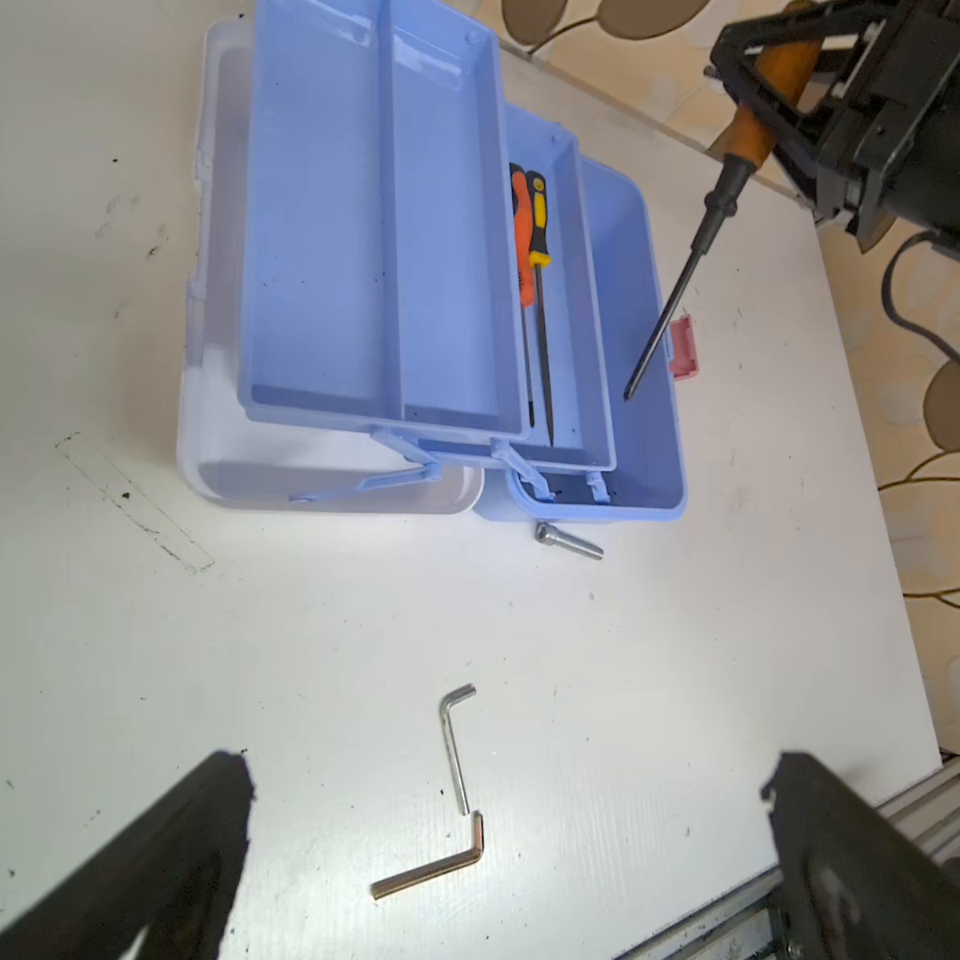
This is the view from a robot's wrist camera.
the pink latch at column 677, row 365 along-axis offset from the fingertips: 14.0 inches.
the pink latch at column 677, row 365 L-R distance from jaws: Right: 5.4 inches.
